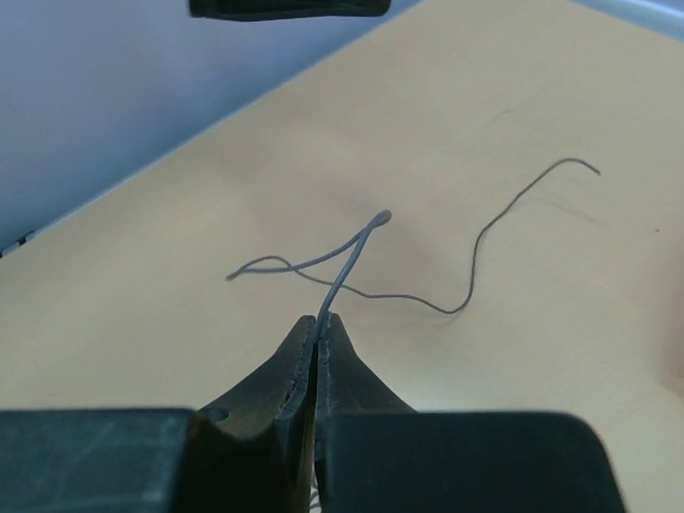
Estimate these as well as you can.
> Of the two, pixel [285, 319] and pixel [249, 148], which is closest to the camera?
pixel [285, 319]
> Taking pixel [441, 278] as the reference, how far behind it is pixel [173, 86] in depth, in inches?
about 7.3 inches
> depth of pixel [153, 173]
I need it in inches.
about 19.8 inches
> Give me the range from the camera to pixel [582, 14]. I need it in inches.
about 18.6 inches
> Looking at this photo, what's the depth of pixel [643, 181], in inches?
about 13.6 inches
> how far between pixel [249, 148] and pixel [153, 173]
I need it in inches.
about 4.3 inches
